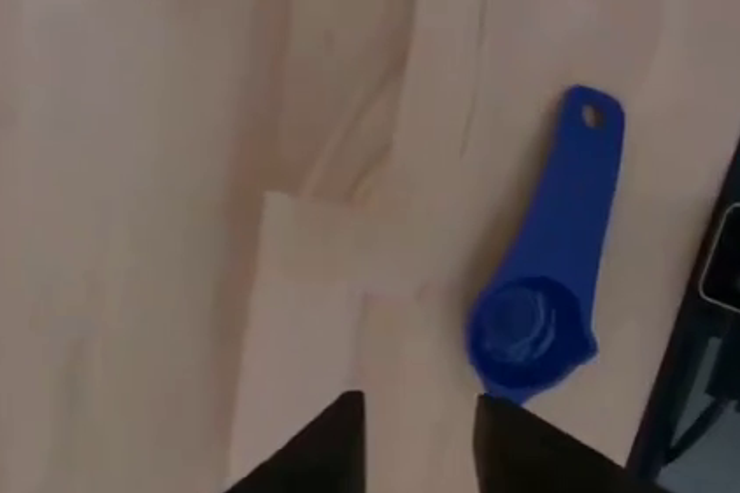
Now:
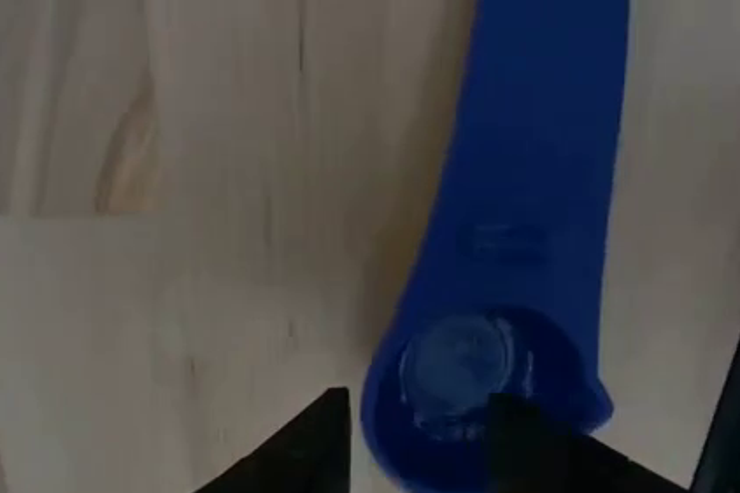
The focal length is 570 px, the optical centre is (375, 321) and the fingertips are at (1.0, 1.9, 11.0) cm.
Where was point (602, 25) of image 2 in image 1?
[610, 152]
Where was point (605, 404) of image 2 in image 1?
[593, 347]
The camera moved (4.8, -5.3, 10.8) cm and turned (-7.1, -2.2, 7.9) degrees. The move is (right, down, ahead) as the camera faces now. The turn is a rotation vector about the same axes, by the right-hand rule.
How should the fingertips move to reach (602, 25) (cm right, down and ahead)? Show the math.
Same point in image 1: (610, 152)
Lens distortion: small
With the camera's turn undone = (610, 152) rotated by (7.1, 2.2, -7.9) degrees = (616, 33)
Shift in x = 616 - 602 = 14 px
Pixels from centre = 616 - 375 = 241 px
Depth = (focal length × move right - pixels from centre × move ahead) / shift = (570 × 4.8 - 241 × 10.8) / 14 = (2736 - 2602.8) / 14 = 133.2 / 14 = 9.5 cm
Right of the camera = (x - centre x) × depth / focal length = (602 - 375) × 9.5 / 570 = 3.8 cm
Down from the camera = (y - centre y) × depth / focal length = (25 - 321) × 9.5 / 570 = -4.9 cm
Offset = (right, down, depth) - fingertips = (3.8, -4.9, 9.5) - (1.0, 1.9, 11.0) = (2.8, -6.8, -1.5) cm
Between the fingers? no
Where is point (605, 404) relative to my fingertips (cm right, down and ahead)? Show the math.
Same point in image 1: (593, 347)
Lens distortion: small
With the camera's turn undone = (593, 347) rotated by (7.1, 2.2, -7.9) degrees = (616, 244)
Shift in y = 244 - 404 = -160 px
Pixels from centre = 244 - 321 = -77 px
Depth = (focal length × move down - pixels from centre × move ahead) / shift = (570 × (-5.3) - (-77) × 10.8) / (-160) = (-3021 - (-831.6)) / (-160) = -2189.4 / (-160) = 13.7 cm
Right of the camera = (x - centre x) × depth / focal length = (605 - 375) × 13.7 / 570 = 5.5 cm
Down from the camera = (y - centre y) × depth / focal length = (404 - 321) × 13.7 / 570 = 2.0 cm
Offset = (right, down, depth) - fingertips = (5.5, 2.0, 13.7) - (1.0, 1.9, 11.0) = (4.5, 0.1, 2.7) cm
Between the fingers? no
